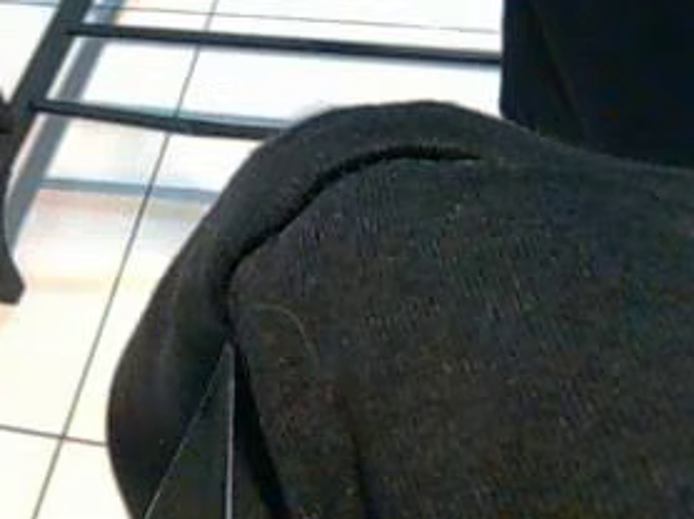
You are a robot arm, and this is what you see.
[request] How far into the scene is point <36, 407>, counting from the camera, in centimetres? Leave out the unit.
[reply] 86.7
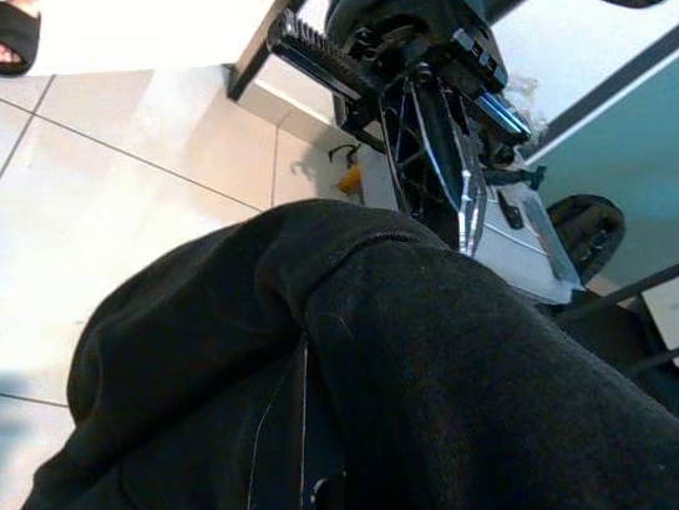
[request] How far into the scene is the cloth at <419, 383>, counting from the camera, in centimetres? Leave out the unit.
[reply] 6.9
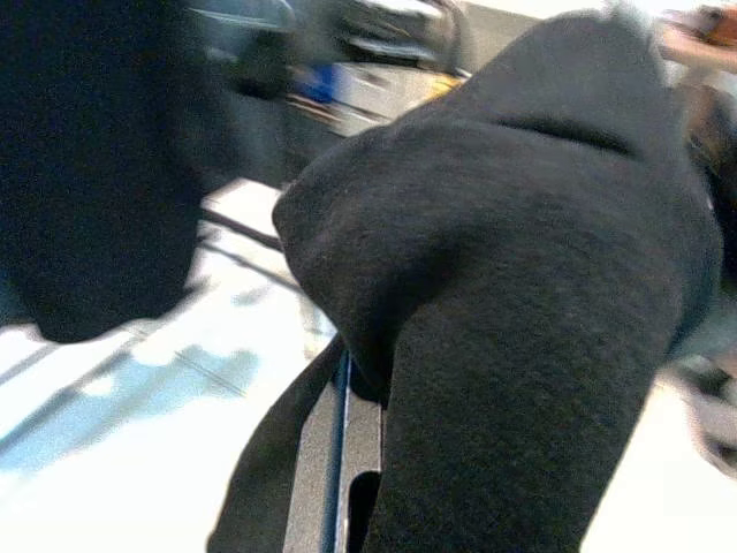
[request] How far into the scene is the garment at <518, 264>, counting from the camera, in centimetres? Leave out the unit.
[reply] 6.2
